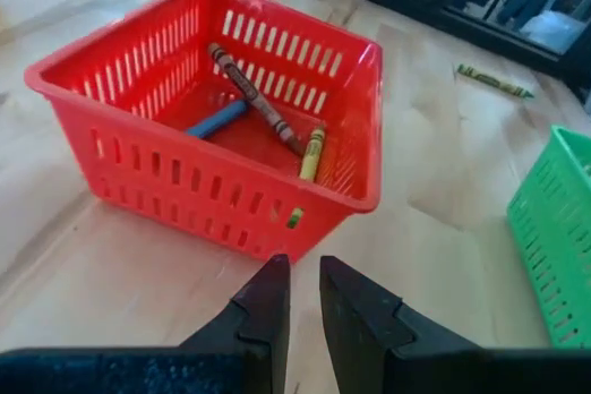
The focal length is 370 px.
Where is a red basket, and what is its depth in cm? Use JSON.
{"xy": [131, 84], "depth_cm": 16.0}
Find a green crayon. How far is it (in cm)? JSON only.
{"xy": [467, 71], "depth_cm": 40.6}
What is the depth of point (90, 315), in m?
0.121
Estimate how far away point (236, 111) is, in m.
0.211
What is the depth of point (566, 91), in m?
0.482
